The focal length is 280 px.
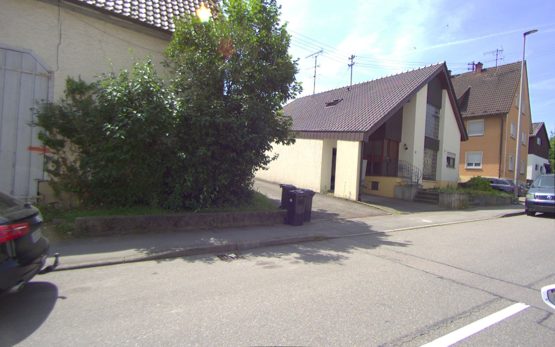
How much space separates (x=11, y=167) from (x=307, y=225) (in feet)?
24.0

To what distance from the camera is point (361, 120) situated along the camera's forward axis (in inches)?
542

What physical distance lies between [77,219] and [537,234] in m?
11.5

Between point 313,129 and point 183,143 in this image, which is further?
point 313,129

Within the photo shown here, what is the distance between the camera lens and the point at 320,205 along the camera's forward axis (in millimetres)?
11006

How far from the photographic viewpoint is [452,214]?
1135 cm

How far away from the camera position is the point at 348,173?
1307 centimetres

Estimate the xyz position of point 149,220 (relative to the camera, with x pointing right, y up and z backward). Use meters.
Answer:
(-2.89, -0.96, -6.30)

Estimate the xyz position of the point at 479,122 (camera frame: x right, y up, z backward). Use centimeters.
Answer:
(1787, 456, -2540)

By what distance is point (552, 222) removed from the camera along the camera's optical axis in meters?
10.2

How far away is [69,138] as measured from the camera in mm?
7058

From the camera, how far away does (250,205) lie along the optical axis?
8.24 m

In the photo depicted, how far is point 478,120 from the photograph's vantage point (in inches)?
987

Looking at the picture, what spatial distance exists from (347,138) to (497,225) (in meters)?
6.43

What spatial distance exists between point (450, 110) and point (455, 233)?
50.6 feet

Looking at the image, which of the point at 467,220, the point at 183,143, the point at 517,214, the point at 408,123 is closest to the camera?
the point at 183,143

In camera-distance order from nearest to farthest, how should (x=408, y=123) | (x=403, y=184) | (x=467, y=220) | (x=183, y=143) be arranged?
(x=183, y=143) → (x=467, y=220) → (x=403, y=184) → (x=408, y=123)

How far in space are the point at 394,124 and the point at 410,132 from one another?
3.56 feet

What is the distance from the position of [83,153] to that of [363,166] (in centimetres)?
1306

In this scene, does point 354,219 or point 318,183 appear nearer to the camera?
point 354,219

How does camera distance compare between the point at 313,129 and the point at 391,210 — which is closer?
the point at 391,210

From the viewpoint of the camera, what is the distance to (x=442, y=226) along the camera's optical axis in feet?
29.0

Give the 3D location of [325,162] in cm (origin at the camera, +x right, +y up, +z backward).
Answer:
(241, 66, -1517)
